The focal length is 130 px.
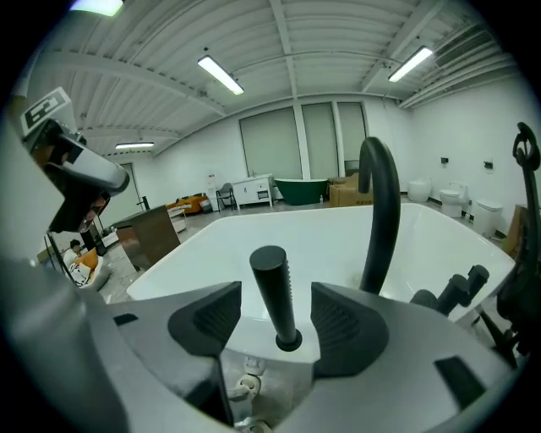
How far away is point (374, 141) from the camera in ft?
0.374

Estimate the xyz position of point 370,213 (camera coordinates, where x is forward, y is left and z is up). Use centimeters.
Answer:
(68.4, -61.8, 3.5)

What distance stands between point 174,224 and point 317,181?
3.331m

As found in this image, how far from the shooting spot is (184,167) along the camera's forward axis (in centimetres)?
387.7

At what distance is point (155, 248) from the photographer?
111.3 cm

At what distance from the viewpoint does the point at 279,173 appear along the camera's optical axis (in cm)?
355.4

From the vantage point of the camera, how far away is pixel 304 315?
2.049ft

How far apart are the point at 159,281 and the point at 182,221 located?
8.760ft

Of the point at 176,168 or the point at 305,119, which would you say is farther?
the point at 176,168

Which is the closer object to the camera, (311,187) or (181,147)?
(311,187)

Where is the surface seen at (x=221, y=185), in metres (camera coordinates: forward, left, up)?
(3.904, 1.625, 1.085)

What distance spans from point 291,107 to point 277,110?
0.375m

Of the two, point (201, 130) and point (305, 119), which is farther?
point (201, 130)

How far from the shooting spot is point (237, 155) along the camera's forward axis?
11.411 feet

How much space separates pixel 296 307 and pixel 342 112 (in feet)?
14.063

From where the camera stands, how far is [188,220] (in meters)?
3.361

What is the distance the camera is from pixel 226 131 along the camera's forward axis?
3.253 metres

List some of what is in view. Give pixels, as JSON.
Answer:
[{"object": "curved black spout", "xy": [380, 212]}]
